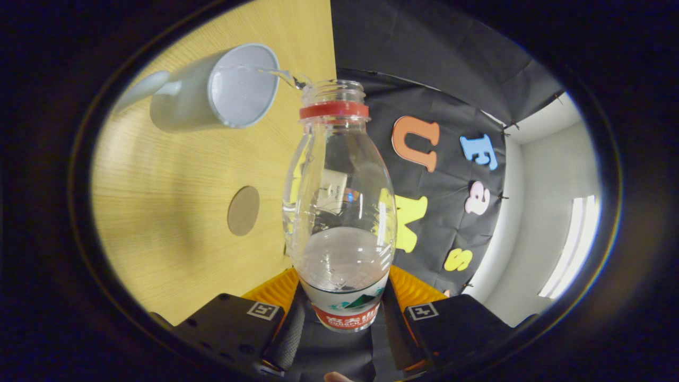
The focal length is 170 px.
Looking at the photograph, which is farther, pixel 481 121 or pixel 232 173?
pixel 481 121

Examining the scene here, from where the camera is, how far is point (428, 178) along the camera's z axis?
889 millimetres

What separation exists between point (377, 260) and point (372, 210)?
0.03 m

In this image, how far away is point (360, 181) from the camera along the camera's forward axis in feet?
0.25

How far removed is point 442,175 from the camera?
2.969 ft

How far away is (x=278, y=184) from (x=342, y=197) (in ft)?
1.37

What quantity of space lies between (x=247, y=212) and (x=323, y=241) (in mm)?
317

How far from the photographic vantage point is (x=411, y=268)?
89.8 centimetres

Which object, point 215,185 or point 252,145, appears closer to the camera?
point 215,185

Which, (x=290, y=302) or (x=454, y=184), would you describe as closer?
(x=290, y=302)

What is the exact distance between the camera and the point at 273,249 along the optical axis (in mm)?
484

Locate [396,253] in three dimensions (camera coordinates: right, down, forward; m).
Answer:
(0.284, 0.351, 0.875)

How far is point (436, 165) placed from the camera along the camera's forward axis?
89.6 centimetres

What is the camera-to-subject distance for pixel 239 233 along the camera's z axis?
1.000 feet

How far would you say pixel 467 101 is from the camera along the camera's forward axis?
0.86 meters

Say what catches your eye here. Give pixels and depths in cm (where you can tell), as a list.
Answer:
- bottle (339, 212): 7.6 cm
- wooden bench (175, 223)
- cup (212, 90)
- round brown coaster (243, 210): 31.4 cm

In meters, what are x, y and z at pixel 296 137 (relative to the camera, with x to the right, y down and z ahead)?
(-0.147, -0.212, 0.489)

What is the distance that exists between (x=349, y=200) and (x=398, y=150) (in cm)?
87.6
